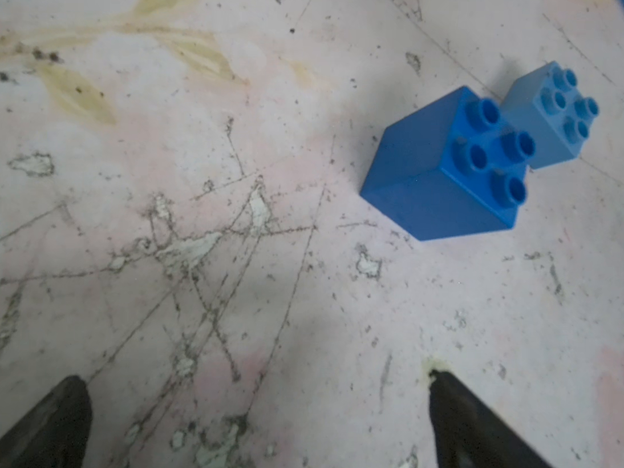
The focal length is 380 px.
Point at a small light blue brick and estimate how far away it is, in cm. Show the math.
Location: (546, 107)
Edge pixels: (530, 72), (575, 157)
Size in the image = √((575 − 530)² + (157 − 72)²) = 96 px
Real size ≈ 4.1 cm
Depth = focal length × real size ÷ size in the image = 380 × 4.1 ÷ 96 = 16.2 cm
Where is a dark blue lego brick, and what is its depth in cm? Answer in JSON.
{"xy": [446, 173], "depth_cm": 11.1}
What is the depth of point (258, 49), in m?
0.142
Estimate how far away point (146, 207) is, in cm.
11.5
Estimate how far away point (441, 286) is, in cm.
14.9
